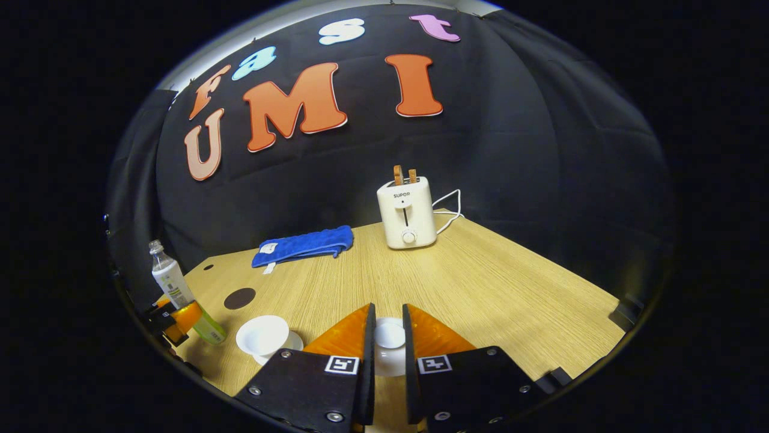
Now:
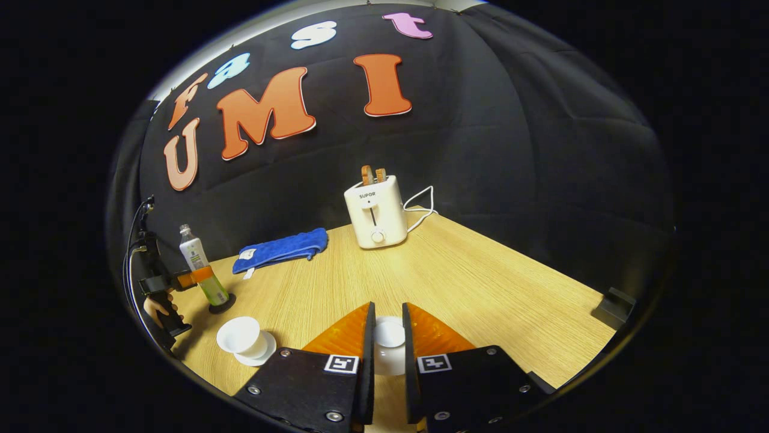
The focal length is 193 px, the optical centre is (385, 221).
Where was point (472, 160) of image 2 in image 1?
[500, 165]
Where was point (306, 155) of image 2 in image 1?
[336, 152]
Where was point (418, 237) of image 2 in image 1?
[447, 239]
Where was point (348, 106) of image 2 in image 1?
[380, 104]
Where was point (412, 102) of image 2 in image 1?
[443, 104]
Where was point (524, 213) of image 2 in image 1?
[547, 221]
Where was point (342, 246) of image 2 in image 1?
[369, 245]
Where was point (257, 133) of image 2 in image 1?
[286, 126]
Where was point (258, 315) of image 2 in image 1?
[280, 313]
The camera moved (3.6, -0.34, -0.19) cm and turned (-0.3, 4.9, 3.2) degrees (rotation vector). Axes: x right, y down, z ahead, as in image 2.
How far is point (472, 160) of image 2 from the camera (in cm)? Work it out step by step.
Same point in image 1: (500, 165)
Lens distortion: too large to triangulate
Depth by eye ≈ 58.4 cm
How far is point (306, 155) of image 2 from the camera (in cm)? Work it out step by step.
Same point in image 1: (336, 152)
Lens distortion: too large to triangulate
Depth by eye ≈ 56.8 cm
